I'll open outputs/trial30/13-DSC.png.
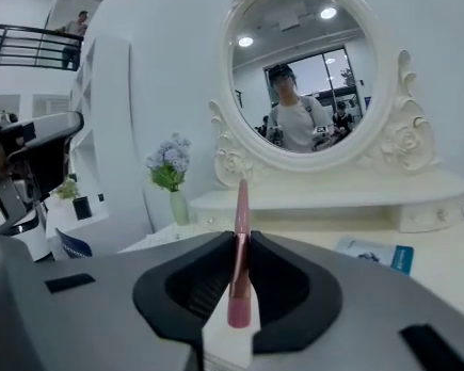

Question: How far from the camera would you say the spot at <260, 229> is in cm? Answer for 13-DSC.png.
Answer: Roughly 44.9cm from the viewpoint.

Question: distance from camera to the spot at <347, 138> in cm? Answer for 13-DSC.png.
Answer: Approximately 33.2cm.

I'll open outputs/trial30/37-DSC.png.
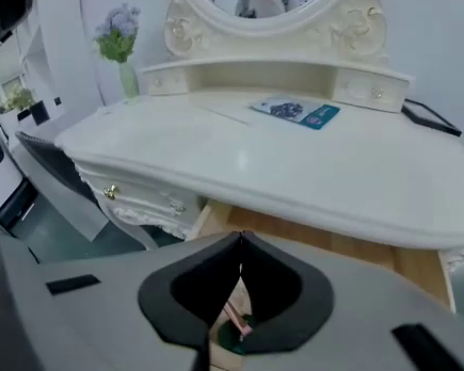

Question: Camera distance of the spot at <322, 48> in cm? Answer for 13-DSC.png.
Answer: Looks like 30.4cm.

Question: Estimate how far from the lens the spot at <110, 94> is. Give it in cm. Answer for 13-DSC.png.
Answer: Depth: 71.3cm.

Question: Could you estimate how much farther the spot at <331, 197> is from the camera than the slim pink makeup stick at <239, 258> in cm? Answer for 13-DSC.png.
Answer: About 21.6cm further away.

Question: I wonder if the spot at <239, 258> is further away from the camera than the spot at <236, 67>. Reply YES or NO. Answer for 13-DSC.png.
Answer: NO

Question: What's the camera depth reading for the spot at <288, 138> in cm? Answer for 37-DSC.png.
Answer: I'd estimate 18.4cm.

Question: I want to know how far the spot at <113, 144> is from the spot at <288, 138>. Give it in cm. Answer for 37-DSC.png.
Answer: They're about 26.6cm apart.

